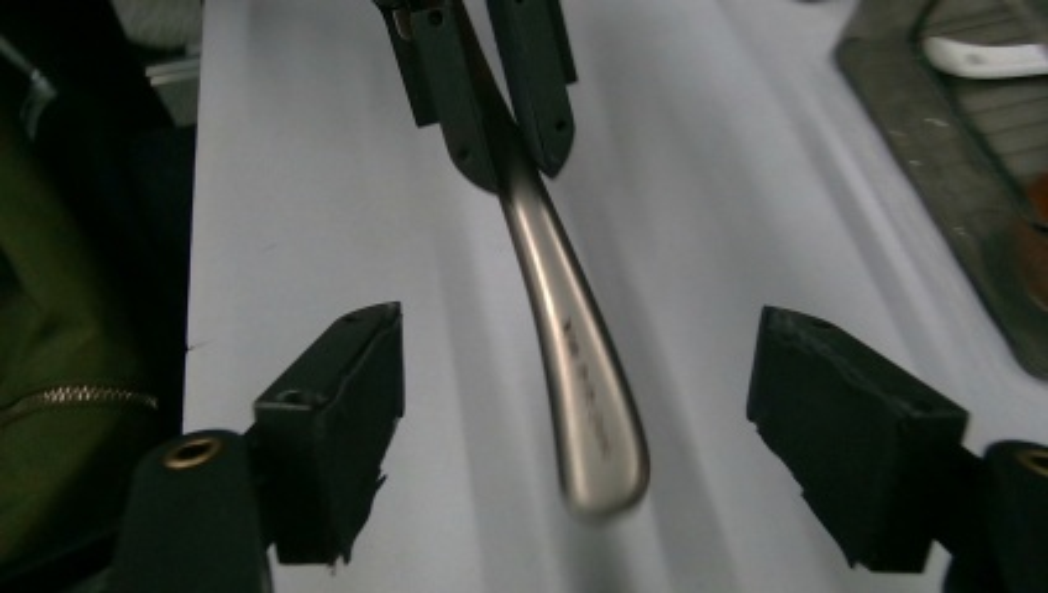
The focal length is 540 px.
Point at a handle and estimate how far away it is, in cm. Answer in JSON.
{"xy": [601, 450], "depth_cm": 10.0}
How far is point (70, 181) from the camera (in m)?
0.256
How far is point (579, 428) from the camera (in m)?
0.102
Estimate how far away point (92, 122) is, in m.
0.278
